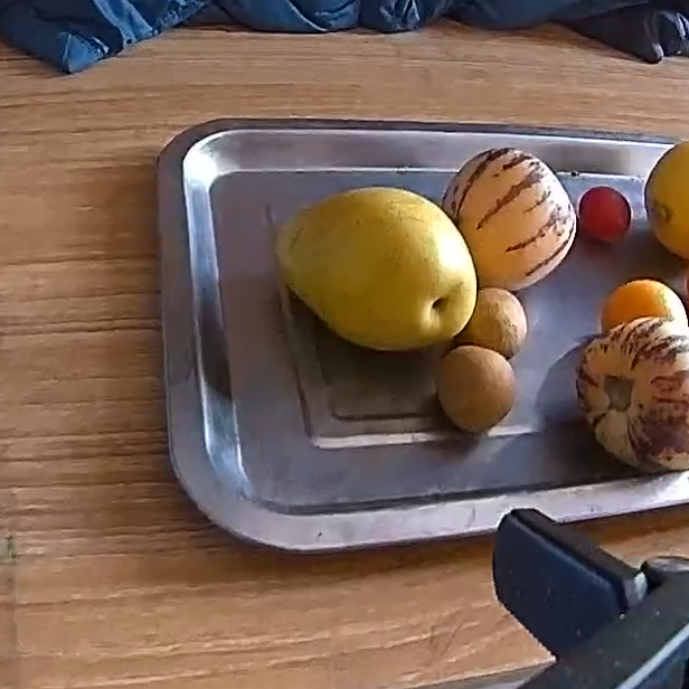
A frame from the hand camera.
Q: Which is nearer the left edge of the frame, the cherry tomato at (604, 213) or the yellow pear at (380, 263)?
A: the yellow pear
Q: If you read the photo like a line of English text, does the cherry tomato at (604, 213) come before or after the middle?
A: after
